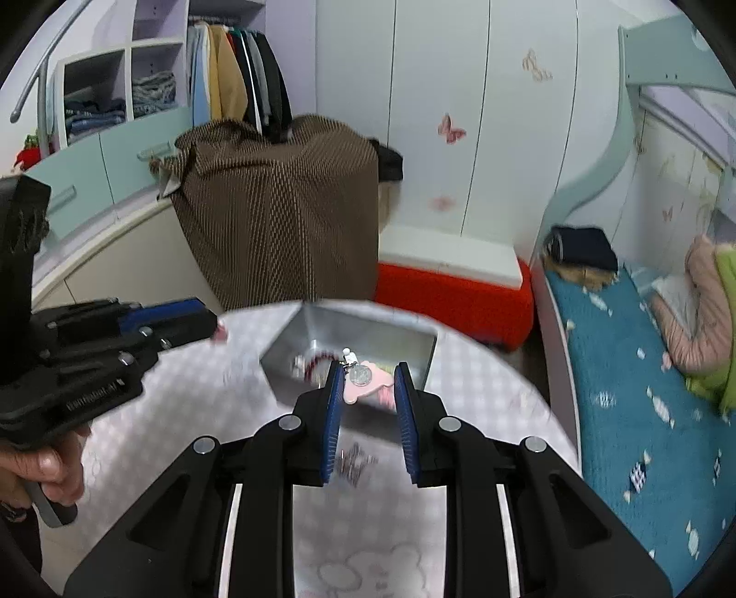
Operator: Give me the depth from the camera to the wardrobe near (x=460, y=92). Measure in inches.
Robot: 35.2
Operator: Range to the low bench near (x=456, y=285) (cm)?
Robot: 106.1
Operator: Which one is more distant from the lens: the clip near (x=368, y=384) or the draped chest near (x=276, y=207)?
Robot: draped chest
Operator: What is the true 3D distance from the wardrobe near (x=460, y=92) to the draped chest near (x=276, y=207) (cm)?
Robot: 91.7
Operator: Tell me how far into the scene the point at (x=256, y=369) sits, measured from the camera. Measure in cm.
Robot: 30.6
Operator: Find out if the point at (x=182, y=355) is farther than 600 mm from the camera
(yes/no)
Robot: no
